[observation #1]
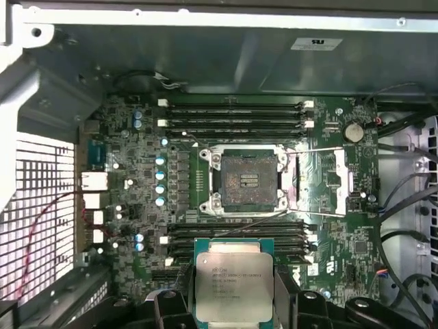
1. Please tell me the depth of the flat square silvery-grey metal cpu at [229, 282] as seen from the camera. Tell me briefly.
Somewhere near 15 cm.
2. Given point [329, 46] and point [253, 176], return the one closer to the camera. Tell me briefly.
Point [329, 46], by the look of it.
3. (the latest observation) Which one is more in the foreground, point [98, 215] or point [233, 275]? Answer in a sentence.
It looks like point [233, 275] is nearer.
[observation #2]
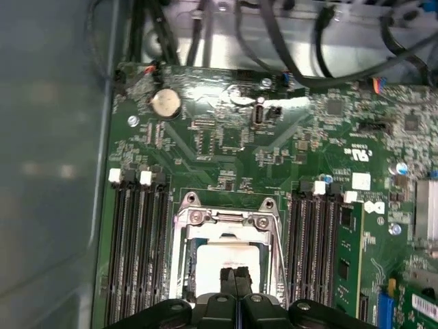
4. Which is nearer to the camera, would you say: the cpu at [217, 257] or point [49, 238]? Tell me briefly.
Point [49, 238].
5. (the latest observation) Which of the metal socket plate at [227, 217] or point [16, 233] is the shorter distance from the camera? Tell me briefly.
Closer: point [16, 233]
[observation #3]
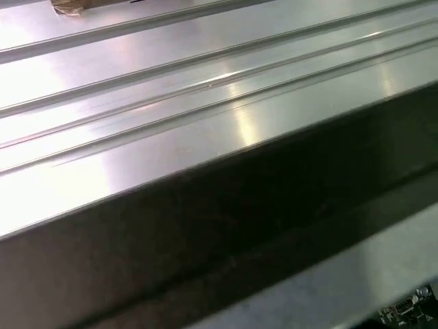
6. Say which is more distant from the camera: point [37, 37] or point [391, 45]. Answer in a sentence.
That's point [391, 45].
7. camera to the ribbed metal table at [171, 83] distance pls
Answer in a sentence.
That's 20 cm.
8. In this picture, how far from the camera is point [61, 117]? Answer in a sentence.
It's about 18 cm away.
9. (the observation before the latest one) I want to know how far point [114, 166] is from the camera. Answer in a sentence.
It's 20 cm away.
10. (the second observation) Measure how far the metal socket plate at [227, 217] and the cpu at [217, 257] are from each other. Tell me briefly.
Approximately 3 cm.
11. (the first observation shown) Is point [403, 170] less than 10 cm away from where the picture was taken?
No.
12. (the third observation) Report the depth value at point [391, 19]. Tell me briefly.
Close to 24 cm.
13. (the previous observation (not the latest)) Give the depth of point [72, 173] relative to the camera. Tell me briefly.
16 cm, roughly.
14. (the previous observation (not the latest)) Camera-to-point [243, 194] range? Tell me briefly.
Around 20 cm.
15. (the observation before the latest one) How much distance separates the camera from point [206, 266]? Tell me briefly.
About 18 cm from the camera.
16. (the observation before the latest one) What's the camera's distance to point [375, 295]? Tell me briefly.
Estimated at 19 cm.
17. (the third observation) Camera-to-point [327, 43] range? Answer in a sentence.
I'd estimate 23 cm.
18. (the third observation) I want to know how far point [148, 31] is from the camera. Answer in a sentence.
The camera is 20 cm from point [148, 31].
